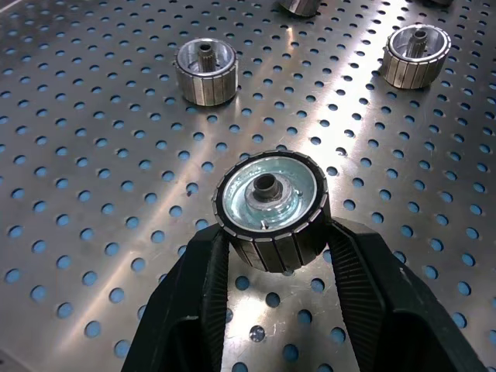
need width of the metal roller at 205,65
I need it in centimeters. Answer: 3.5 cm
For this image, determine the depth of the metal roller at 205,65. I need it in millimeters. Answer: 180 mm
